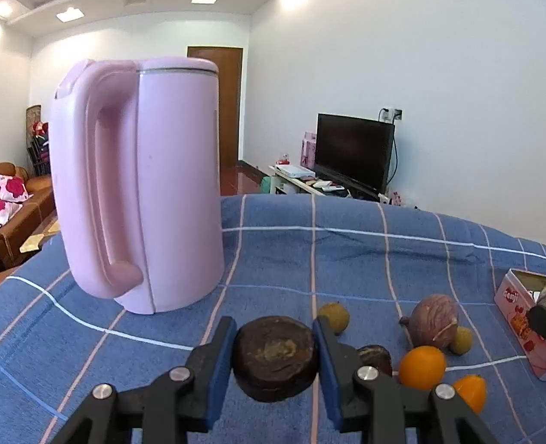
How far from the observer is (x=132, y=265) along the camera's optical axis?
18.7cm

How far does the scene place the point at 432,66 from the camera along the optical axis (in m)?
1.148

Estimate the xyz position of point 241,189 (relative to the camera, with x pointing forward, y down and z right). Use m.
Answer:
(3.250, -0.412, -0.390)

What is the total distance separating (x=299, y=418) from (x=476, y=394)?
0.401 ft

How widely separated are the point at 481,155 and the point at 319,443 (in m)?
1.432

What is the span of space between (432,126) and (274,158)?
2.138m

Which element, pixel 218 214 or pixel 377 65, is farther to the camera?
pixel 377 65

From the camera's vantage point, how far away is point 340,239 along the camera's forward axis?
307mm

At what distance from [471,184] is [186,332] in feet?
4.707

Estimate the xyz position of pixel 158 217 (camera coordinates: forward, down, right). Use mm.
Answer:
(191, -5, -88)

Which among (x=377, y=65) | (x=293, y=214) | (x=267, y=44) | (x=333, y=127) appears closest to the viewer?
(x=293, y=214)

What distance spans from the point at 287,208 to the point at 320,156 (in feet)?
6.063

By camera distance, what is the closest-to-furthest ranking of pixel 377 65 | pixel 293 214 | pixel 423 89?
pixel 293 214 → pixel 423 89 → pixel 377 65

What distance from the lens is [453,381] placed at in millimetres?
150

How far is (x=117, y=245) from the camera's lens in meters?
0.183

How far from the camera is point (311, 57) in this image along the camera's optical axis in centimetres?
223.2

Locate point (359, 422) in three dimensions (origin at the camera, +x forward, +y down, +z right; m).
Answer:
(0.056, 0.056, 0.025)

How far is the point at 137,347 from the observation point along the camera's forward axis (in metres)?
0.173

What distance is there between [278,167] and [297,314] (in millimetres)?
2112

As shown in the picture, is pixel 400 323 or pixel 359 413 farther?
pixel 400 323

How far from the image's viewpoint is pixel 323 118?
1951 millimetres

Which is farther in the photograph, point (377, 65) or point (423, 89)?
point (377, 65)

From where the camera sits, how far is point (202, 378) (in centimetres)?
6.9
